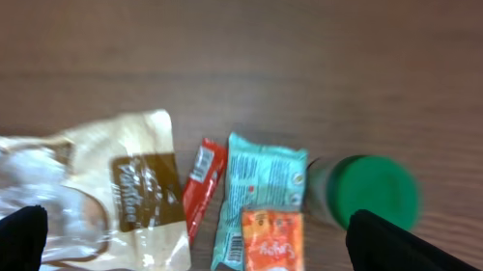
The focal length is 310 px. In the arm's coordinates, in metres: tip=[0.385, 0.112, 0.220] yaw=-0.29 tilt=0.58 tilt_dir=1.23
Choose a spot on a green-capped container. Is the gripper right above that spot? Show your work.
Green-capped container: pixel (366, 193)
Going straight down, the gripper lands at: (192, 176)
Error right in the image ≈ 0.134 m
Error up in the image ≈ -0.007 m
Image right, in the arm's axes = (cos(yaw), sin(yaw)) = (cos(-0.29), sin(-0.29)) = (0.958, -0.286)
Image up, in the arm's axes = (-sin(yaw), cos(yaw)) = (0.286, 0.958)
Move = error right × image right + error up × image up = 0.134 × (0.958, -0.286) + (-0.007) × (0.286, 0.958) = (0.126, -0.045) m
New position = tip + move = (0.385, 0.112) + (0.126, -0.045) = (0.511, 0.067) m
Length of the move = √(0.126² + (-0.045)²) = 0.134 m
Lined up (within 0.02 m)? 0.134 ≥ 0.02, so no
